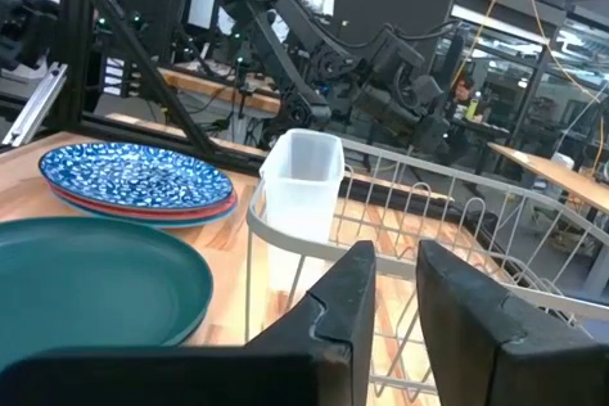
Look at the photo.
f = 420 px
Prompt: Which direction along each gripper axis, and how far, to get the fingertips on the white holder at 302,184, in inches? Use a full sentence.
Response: In the tool frame, the offset from the fingertips to the white holder at 302,184 is 2.3 inches left, 2.0 inches down and 7.8 inches forward.

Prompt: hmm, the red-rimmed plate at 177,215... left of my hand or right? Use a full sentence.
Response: In the photo, the red-rimmed plate at 177,215 is found to the left of the gripper.

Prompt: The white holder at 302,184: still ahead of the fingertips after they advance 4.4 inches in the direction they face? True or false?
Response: true

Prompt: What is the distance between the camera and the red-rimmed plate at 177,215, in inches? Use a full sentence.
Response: By my estimate, the red-rimmed plate at 177,215 is 17.6 inches from the camera.

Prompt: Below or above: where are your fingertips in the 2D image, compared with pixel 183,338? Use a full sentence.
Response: In the 2D image, the fingertips are above pixel 183,338.

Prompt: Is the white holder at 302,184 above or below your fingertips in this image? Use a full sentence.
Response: In the image, the white holder at 302,184 is above the fingertips.

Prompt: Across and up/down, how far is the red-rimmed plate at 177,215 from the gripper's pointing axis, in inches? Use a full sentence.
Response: In gripper coordinates, pointing the fingers straight at the red-rimmed plate at 177,215 calls for a shift of 8.4 inches left and 5.1 inches down.

